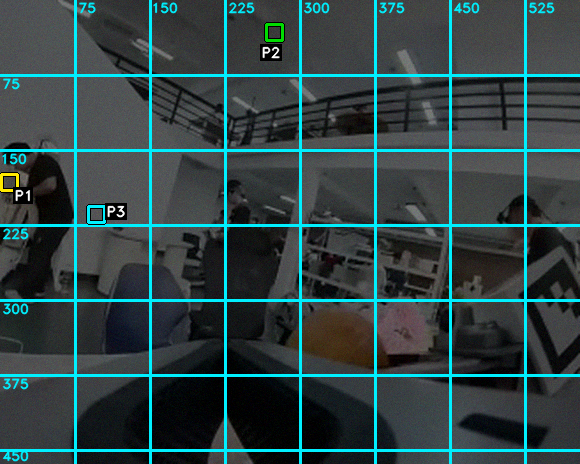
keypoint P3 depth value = 2.42 metres.
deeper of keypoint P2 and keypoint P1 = Keypoint P2.
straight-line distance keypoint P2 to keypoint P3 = 5.50 metres.
